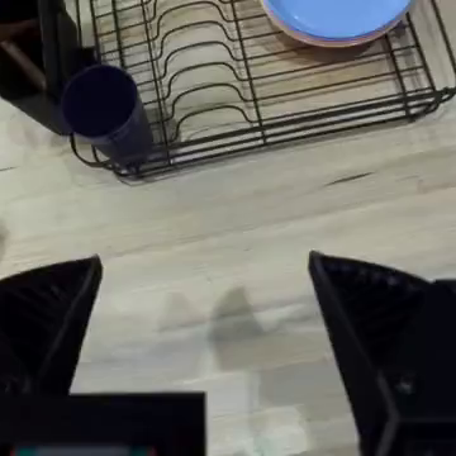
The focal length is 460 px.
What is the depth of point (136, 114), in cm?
43.0
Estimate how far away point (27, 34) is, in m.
0.480
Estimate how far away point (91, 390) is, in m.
0.492
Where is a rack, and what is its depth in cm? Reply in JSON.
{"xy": [247, 90], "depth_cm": 54.8}
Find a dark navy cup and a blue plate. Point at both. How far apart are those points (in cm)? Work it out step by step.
Dark navy cup: at (104, 109), depth ≈ 46.4 cm
Blue plate: at (332, 19), depth ≈ 51.7 cm
Gap in the image plane ≈ 26.9 cm
Depth gap = 51.7 − 46.4 = 5.3 cm
Straight-line distance = √(gap in the image plane² + depth gap²) = √(26.9² + 5.3²) = 27.4 cm
